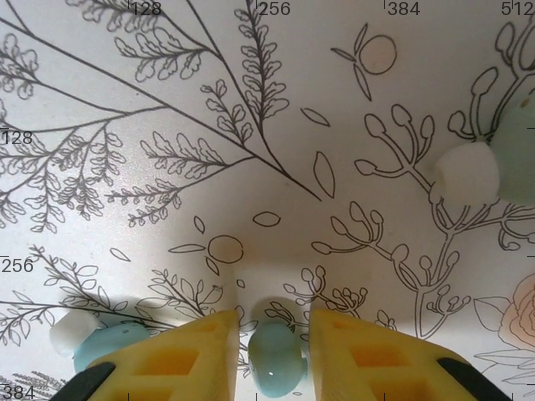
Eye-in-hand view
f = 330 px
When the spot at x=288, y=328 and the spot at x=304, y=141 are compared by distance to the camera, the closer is the spot at x=304, y=141.
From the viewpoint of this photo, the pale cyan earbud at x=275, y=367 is 3.5 in away.
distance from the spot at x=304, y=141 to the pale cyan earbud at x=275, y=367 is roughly 2.4 in
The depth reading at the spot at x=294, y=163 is 2.8 in.
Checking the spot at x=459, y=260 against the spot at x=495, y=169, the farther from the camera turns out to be the spot at x=459, y=260.
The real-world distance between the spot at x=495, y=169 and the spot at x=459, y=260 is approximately 1.2 in.
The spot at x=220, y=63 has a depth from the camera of 2.4 in.
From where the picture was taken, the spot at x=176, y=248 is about 3.2 in away.
